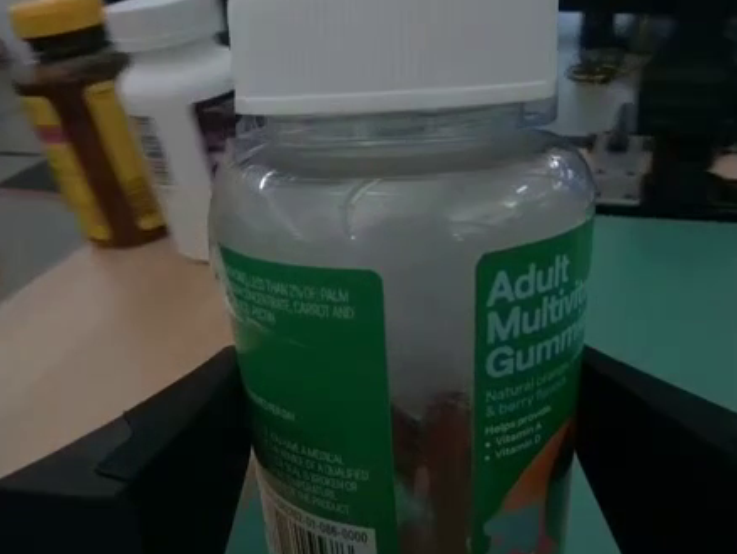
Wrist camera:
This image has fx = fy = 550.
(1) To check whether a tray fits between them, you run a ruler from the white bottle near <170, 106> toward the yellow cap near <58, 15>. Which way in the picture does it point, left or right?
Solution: left
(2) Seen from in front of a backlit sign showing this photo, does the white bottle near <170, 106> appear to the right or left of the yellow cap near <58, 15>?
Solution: right
